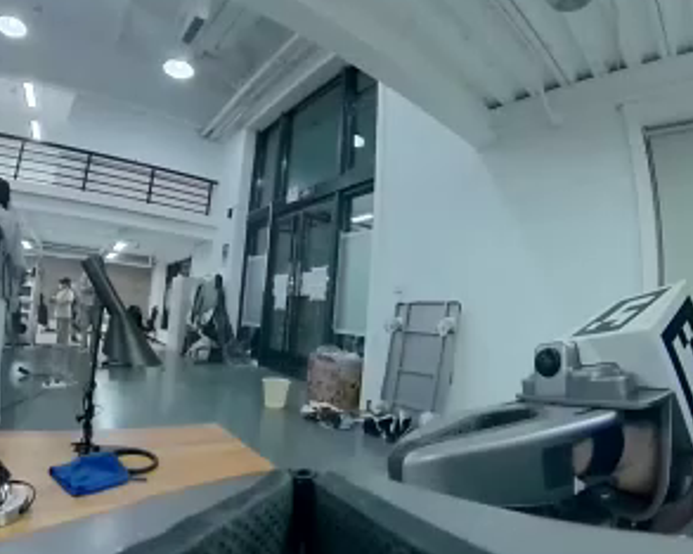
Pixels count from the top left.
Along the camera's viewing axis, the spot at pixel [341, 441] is 2.6 meters out.
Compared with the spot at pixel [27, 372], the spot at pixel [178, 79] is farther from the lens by 2.3 meters.
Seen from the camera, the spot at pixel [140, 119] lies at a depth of 5.2 meters.
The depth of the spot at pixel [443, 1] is 1.7 meters.
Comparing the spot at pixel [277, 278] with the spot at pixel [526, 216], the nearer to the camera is the spot at pixel [526, 216].
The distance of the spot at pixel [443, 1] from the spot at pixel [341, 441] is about 2.9 meters.
